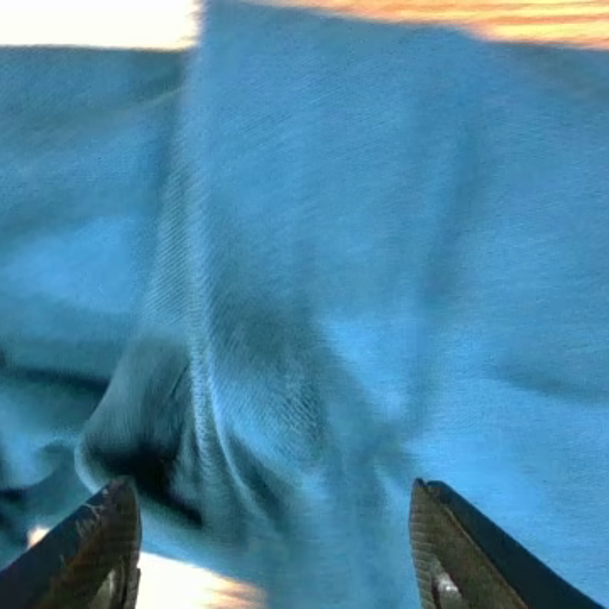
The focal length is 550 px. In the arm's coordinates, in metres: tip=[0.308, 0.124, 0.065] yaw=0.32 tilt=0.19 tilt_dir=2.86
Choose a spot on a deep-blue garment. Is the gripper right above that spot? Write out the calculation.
Deep-blue garment: at (317, 261)
Spot straight below the gripper: (327, 342)
Offset right in the picture ~ -0.004 m
Offset up in the picture ~ 0.024 m
Picture right, in the arm's axes = (cos(yaw), sin(yaw)) = (cos(0.32), sin(0.32)) = (0.949, 0.315)
Picture up, in the arm's axes = (-sin(yaw), cos(yaw)) = (-0.315, 0.949)
Move = offset right * picture right + offset up * picture up = -0.004 * (0.949, 0.315) + 0.024 * (-0.315, 0.949) = (-0.011, 0.022) m
Goal = tip + move = (0.308, 0.124) + (-0.011, 0.022) = (0.297, 0.146) m
Distance to move = sqrt((-0.011)**2 + 0.022**2) = 0.025 m
Lined up (within 0.02 m)? 0.025 >= 0.02, so no
